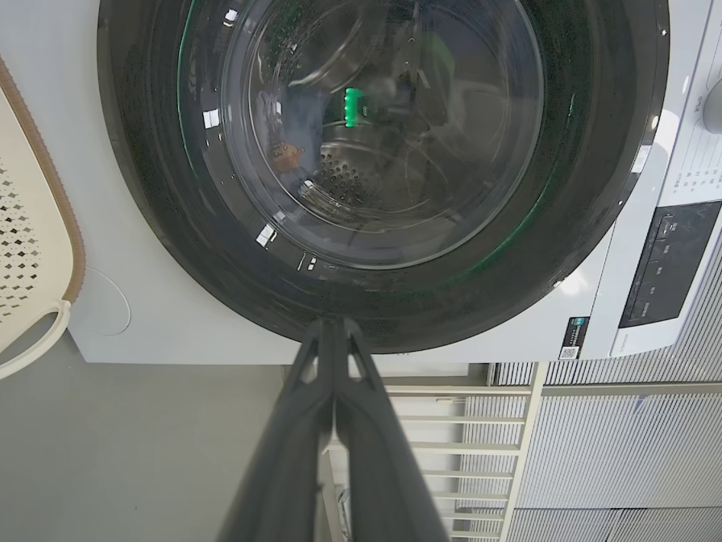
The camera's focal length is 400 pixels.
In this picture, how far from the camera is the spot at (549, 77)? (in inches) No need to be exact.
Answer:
It's roughly 13 in from the lens.
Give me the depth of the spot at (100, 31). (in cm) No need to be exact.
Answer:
Depth: 29 cm.
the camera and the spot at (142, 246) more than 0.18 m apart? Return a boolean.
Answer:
true
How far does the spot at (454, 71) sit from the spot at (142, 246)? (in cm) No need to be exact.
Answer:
roughly 37 cm
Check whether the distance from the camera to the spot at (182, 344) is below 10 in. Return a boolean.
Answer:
false
